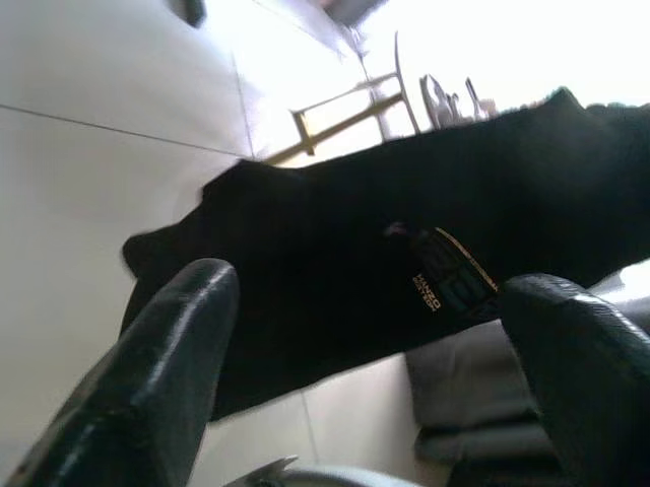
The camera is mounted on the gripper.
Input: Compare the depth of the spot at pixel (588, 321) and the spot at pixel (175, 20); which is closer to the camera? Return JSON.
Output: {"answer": "spot at pixel (588, 321)"}
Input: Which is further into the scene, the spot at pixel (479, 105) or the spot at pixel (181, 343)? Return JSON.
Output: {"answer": "spot at pixel (479, 105)"}
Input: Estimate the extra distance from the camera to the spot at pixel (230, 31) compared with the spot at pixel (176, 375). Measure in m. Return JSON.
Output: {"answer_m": 1.032}
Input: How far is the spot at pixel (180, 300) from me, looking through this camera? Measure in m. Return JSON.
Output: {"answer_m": 0.074}
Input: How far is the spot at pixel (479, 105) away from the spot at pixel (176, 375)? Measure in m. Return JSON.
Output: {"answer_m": 1.001}
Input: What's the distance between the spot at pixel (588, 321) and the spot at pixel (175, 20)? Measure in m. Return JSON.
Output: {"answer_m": 1.117}
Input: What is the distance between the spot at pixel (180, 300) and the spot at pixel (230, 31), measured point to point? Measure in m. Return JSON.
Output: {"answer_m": 1.202}
